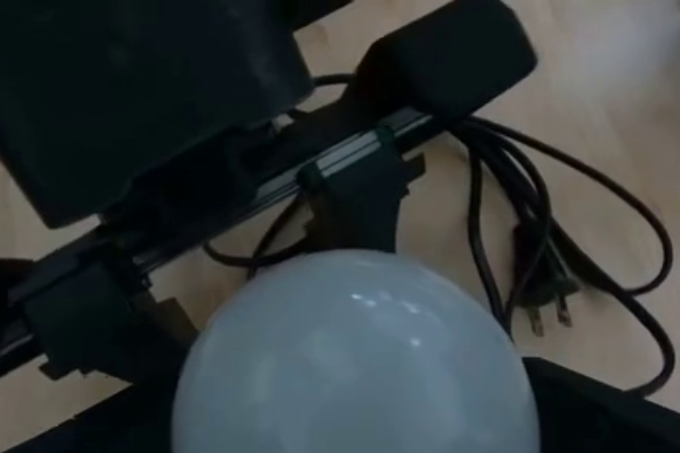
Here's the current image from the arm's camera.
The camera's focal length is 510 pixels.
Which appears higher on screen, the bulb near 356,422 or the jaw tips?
The jaw tips are higher in the shot.

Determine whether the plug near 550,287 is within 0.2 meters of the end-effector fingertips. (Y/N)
Y

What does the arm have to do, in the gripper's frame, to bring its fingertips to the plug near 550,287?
Go 0.097 meters to the right, 0.026 meters down and 0.119 meters forward.

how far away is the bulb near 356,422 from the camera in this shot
Estimated at 0.074 meters.

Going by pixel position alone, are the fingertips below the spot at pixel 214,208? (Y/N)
Y.

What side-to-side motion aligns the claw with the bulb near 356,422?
My estimate is 0.004 meters to the left.

